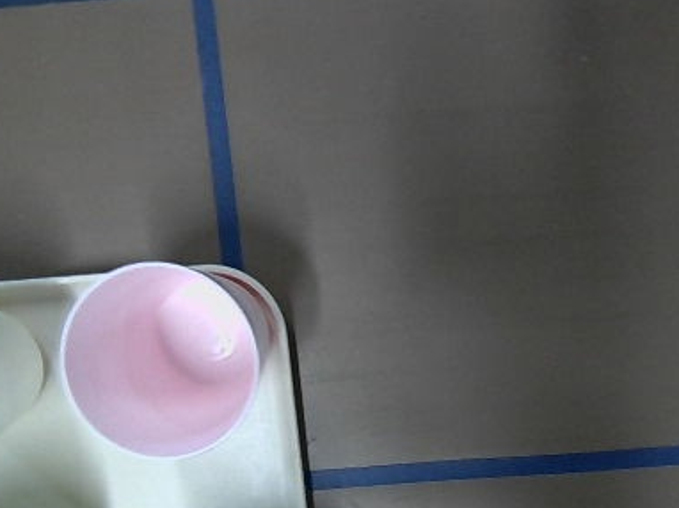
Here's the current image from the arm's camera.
[request] How wide does the hand have to open to take the pink cup seen at [159, 343]? Use inches. Answer in JSON.
[reply] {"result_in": 3.2}
